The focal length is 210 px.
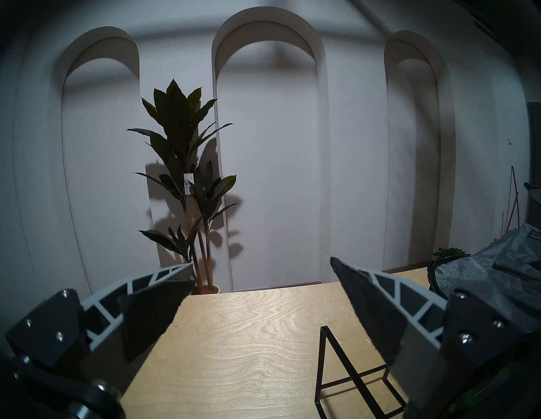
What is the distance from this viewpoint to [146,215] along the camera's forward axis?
1.54m

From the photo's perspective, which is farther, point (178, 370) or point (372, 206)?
point (372, 206)

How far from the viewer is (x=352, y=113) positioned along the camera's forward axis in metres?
1.45

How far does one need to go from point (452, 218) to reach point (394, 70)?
4.814 ft

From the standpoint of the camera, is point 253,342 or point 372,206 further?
point 372,206

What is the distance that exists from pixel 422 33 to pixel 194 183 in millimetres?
2289

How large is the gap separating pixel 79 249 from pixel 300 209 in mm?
1905

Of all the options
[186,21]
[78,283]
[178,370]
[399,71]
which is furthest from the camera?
[399,71]

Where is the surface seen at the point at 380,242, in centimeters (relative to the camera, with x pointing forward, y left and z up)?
(168.6, -91.6, -27.2)

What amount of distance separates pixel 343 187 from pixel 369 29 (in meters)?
1.26

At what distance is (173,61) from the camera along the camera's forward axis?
47.57 inches

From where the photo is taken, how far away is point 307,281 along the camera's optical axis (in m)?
1.88

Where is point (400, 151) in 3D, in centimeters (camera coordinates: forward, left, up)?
(177.0, -116.7, 51.9)

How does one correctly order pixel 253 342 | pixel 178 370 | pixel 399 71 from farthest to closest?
pixel 399 71 → pixel 253 342 → pixel 178 370

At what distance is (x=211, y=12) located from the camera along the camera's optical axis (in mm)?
1174

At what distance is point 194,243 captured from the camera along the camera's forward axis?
140.3 cm

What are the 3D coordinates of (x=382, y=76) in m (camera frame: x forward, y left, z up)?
(1.428, -0.858, 1.017)

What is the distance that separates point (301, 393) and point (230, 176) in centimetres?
121.2

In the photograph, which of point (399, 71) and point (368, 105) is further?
point (399, 71)

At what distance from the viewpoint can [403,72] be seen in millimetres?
1639

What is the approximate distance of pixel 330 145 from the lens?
148.4 centimetres

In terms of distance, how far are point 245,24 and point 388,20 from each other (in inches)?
46.23

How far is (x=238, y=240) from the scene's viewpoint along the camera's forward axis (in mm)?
1709
